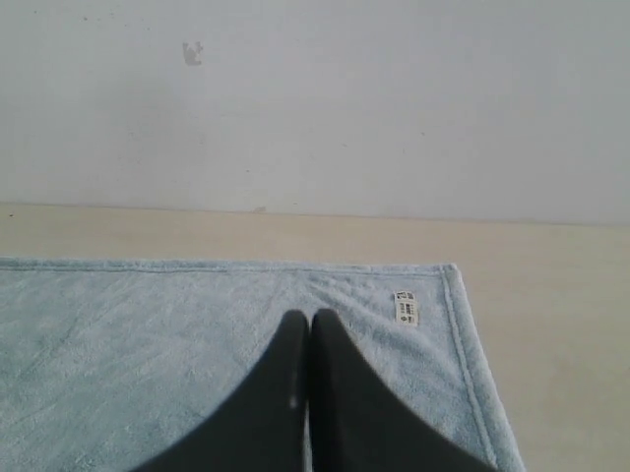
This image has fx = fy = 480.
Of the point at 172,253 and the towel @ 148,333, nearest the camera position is the towel @ 148,333.
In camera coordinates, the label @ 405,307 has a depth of 49.1 centimetres.
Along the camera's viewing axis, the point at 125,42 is 65.7 centimetres out.
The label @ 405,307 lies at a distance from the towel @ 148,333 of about 25.3 centimetres.
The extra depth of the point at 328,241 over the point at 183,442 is 57.3 centimetres.
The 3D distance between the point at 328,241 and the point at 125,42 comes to 38.1 centimetres.
